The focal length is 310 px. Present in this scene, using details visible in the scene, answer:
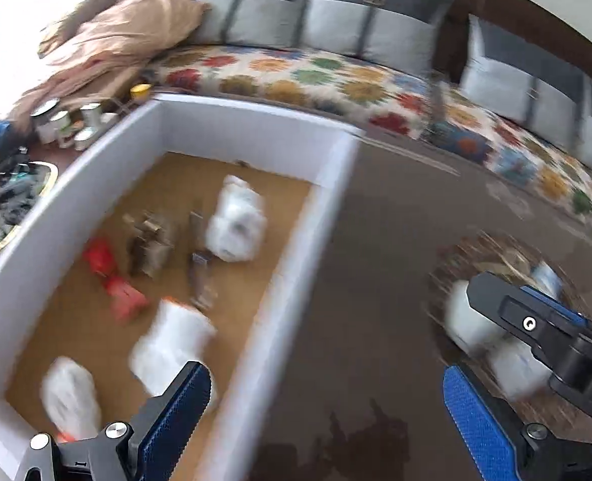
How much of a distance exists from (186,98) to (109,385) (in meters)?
0.389

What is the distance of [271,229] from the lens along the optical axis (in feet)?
1.268

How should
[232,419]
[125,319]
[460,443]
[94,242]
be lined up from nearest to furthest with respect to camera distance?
[232,419] < [460,443] < [125,319] < [94,242]

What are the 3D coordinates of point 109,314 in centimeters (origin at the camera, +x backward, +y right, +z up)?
(-29.7, -21.2, -7.5)

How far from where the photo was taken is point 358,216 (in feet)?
1.378

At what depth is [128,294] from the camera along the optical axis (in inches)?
11.46

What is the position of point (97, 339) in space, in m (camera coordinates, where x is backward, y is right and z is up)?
(-0.276, -0.220, -0.099)

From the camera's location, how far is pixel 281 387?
270 mm

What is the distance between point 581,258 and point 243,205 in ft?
2.095

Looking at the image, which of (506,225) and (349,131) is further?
(506,225)

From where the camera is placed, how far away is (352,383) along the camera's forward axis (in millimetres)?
276

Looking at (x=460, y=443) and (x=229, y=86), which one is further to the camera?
(x=229, y=86)

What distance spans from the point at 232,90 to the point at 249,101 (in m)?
0.342

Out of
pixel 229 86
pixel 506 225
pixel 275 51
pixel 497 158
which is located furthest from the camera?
pixel 275 51

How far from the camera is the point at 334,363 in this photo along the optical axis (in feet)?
0.946

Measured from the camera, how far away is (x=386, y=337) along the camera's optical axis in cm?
31.0

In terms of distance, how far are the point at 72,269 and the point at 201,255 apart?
184 millimetres

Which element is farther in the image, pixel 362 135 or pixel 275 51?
pixel 275 51

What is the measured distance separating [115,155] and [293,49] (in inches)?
40.39

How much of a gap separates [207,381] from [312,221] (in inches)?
7.06

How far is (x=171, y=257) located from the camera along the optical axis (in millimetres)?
350

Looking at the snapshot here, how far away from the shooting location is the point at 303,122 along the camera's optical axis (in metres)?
0.380

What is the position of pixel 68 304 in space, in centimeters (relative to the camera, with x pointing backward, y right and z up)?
(-29.7, -27.8, -6.5)
